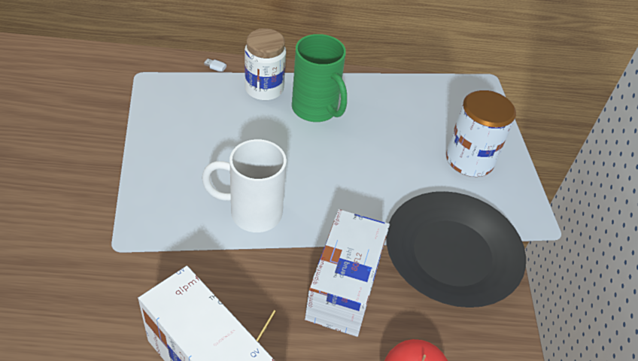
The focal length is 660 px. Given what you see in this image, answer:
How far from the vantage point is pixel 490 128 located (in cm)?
88.7

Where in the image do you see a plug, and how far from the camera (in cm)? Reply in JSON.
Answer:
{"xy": [215, 65], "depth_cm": 106.8}

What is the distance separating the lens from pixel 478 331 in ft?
2.625

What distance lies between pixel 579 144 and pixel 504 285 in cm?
134.0

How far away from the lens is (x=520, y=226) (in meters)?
0.912

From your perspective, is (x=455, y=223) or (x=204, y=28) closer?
(x=455, y=223)

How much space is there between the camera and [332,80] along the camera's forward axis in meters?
0.957

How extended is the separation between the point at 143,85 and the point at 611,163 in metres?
0.793

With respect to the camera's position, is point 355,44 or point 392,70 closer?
point 392,70

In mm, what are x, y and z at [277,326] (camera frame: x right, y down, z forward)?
(-49, 173, 782)

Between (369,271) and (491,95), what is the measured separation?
1.090ft

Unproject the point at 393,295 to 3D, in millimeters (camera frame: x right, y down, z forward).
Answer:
(93, 143, 823)

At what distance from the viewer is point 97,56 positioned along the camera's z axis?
1072 mm

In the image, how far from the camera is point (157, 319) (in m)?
0.668

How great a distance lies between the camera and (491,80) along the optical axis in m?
1.116

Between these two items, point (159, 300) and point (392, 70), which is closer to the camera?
point (159, 300)

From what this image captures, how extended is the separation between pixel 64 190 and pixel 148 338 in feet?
0.865

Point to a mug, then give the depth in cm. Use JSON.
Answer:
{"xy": [318, 78], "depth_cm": 94.8}

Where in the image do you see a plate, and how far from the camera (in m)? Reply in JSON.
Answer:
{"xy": [456, 249], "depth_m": 0.873}

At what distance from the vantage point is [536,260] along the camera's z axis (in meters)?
1.431

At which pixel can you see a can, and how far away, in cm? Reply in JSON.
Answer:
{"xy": [480, 132], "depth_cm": 89.7}
